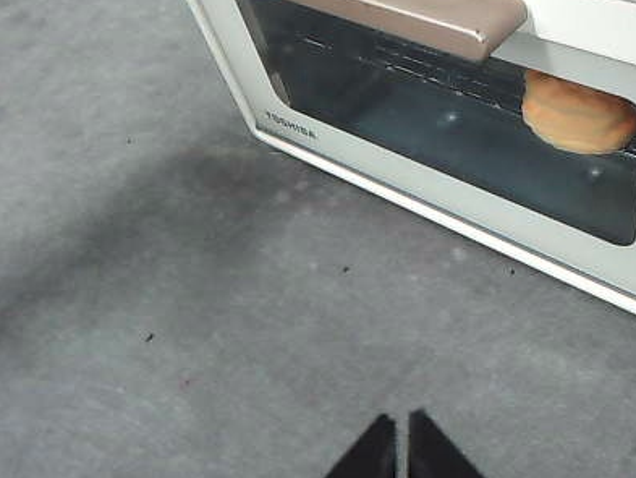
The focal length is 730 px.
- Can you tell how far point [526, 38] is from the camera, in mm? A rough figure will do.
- Maybe 264 millimetres.
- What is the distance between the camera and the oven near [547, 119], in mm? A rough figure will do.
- The depth is 302 millimetres.
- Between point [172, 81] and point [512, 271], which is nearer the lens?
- Point [512, 271] is closest.
